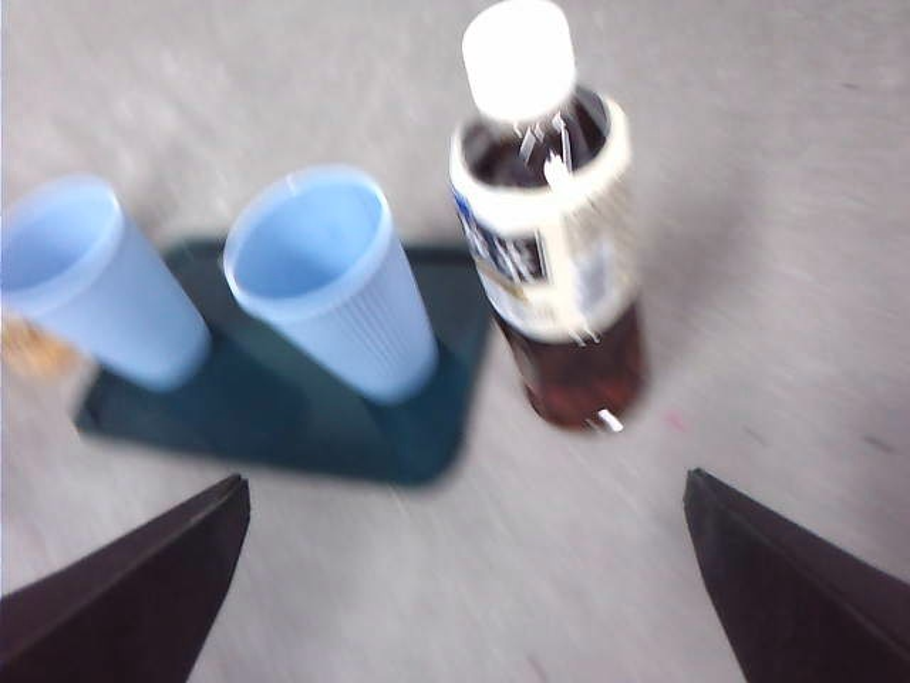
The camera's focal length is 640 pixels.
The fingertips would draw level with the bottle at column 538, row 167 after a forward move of 0.10 meters.
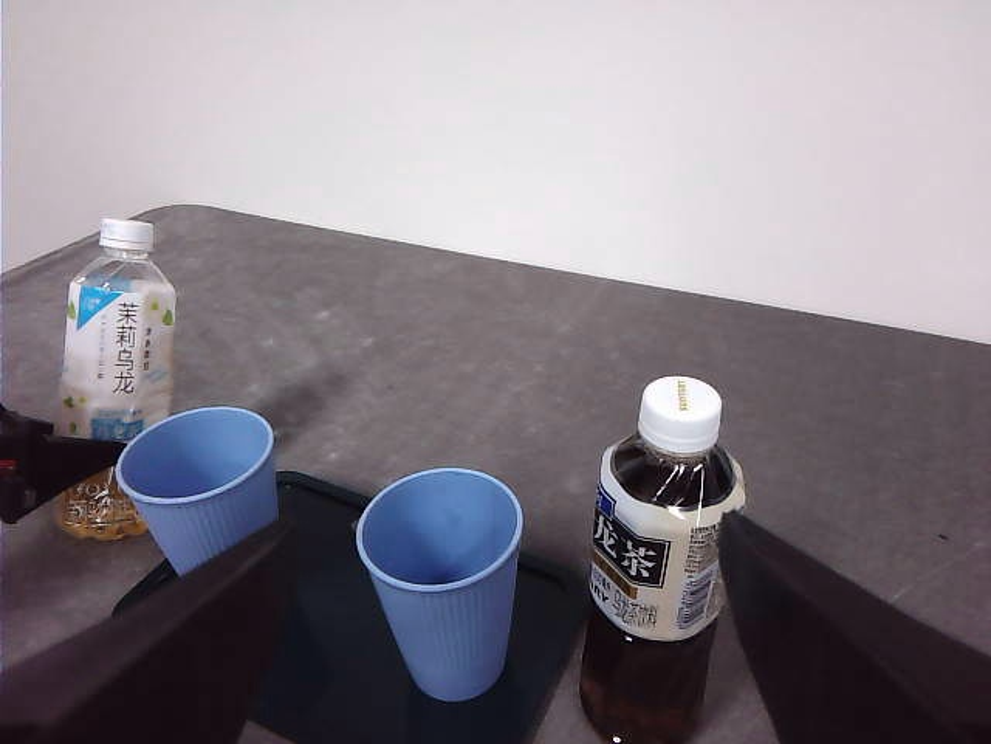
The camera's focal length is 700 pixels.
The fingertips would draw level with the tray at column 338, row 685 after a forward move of 0.20 meters.
